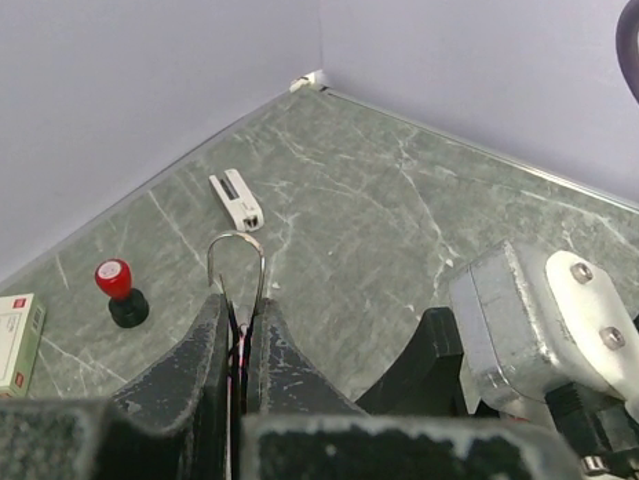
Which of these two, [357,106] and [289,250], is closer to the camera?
[289,250]

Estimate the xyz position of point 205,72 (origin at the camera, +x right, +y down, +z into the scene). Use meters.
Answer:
(-0.160, -0.235, 0.747)

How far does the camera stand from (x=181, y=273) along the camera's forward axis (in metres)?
0.62

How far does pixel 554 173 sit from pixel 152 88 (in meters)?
0.55

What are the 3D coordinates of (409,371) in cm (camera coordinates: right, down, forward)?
(3.5, 5.2, 21.7)

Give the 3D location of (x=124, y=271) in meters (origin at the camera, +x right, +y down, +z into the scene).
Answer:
(-0.197, 0.031, 0.530)

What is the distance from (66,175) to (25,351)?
0.23m

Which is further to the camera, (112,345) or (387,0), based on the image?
(387,0)

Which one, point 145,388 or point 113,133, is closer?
point 145,388

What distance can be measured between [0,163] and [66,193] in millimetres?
98

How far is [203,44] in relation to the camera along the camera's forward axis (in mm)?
722

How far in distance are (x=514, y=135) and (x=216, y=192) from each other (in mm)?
417

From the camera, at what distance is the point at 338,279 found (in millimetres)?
604

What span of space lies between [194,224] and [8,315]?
239 millimetres

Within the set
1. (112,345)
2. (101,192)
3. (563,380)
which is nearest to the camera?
(563,380)

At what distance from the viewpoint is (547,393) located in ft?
0.44

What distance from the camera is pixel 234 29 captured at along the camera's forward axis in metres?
0.75

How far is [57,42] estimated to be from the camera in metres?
0.56

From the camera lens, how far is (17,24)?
522mm

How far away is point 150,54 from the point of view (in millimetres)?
665

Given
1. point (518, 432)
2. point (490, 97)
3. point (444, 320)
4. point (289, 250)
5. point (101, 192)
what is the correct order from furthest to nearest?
point (490, 97) → point (101, 192) → point (289, 250) → point (444, 320) → point (518, 432)

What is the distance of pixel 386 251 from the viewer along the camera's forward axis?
0.63m

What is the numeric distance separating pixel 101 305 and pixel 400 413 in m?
0.46
